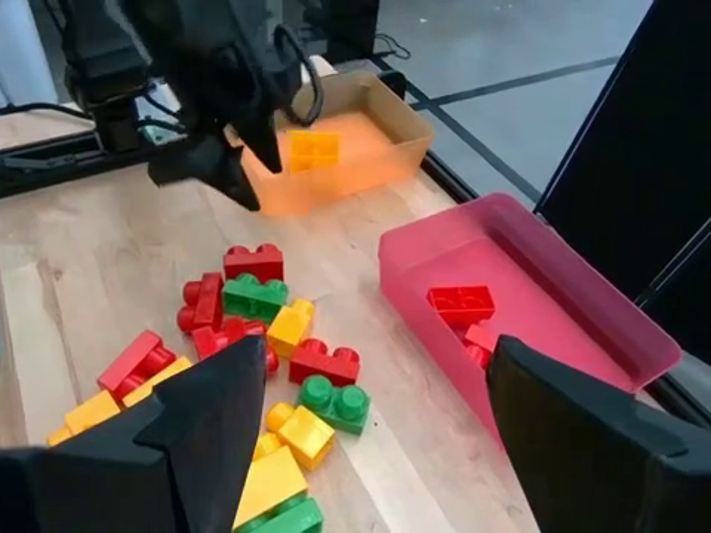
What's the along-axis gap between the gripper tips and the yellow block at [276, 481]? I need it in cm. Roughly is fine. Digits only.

19

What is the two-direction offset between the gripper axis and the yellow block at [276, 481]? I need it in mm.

left by 57 / down by 228

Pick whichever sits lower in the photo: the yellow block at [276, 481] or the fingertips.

the yellow block at [276, 481]

